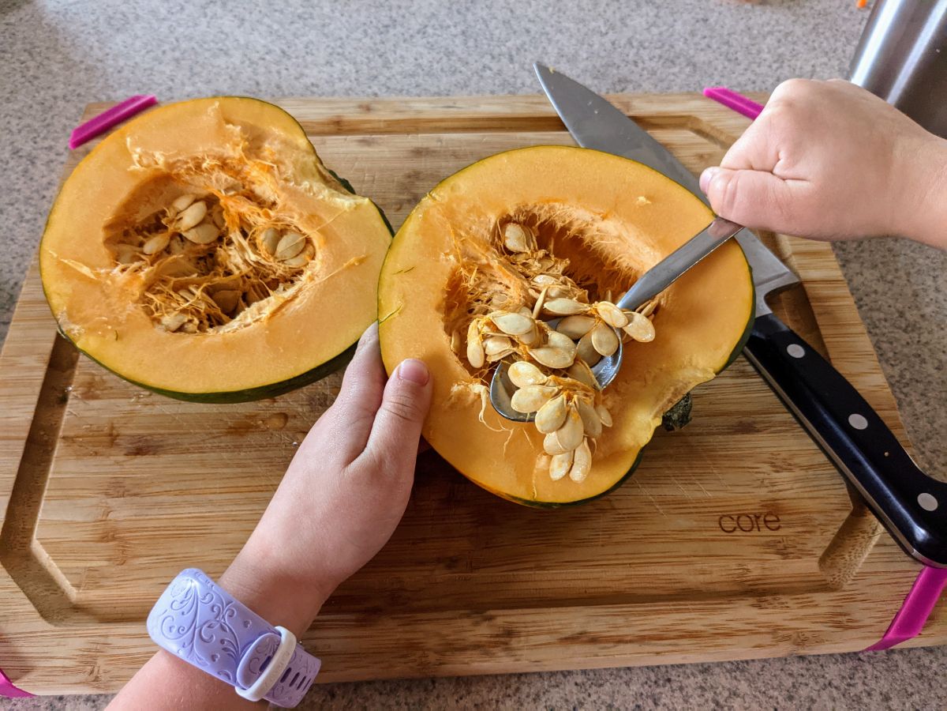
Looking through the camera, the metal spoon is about 38.0 centimeters away.
